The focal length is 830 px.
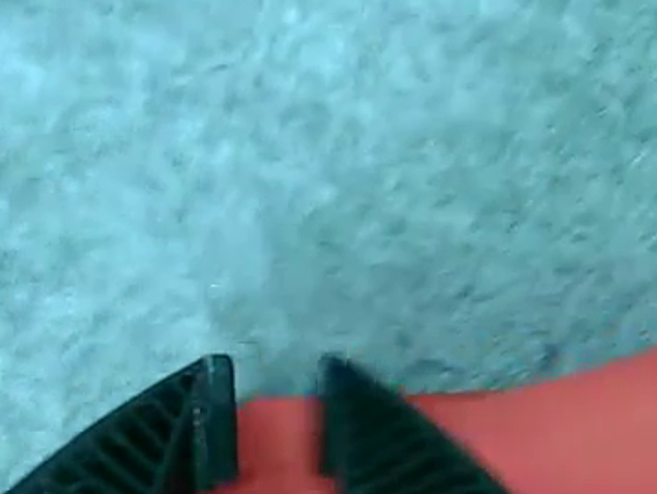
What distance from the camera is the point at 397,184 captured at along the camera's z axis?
0.161 m

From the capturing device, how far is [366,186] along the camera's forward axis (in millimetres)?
160

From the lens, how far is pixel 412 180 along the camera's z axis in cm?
16.2

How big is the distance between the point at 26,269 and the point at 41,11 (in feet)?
0.148

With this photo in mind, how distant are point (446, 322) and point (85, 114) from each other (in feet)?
0.264

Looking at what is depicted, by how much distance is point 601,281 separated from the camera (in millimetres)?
176

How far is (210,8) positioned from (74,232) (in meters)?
0.047

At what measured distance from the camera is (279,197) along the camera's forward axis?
0.156 metres

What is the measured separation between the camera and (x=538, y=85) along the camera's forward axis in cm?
16.4

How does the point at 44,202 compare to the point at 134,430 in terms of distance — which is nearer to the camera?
the point at 134,430

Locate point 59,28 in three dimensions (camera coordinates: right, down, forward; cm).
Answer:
(-4.6, -3.8, 14.1)

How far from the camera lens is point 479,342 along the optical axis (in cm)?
17.2

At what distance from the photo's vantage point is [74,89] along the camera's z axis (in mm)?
143

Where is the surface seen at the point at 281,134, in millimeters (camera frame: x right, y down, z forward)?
(-9, -21, 154)

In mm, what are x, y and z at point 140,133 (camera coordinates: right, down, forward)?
(-34, -20, 147)

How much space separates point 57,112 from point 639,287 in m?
0.121

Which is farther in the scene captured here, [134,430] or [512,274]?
[512,274]

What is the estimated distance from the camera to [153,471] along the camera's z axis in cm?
10.4

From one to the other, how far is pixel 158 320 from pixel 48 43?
2.09 inches

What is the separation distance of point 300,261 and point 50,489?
0.072m
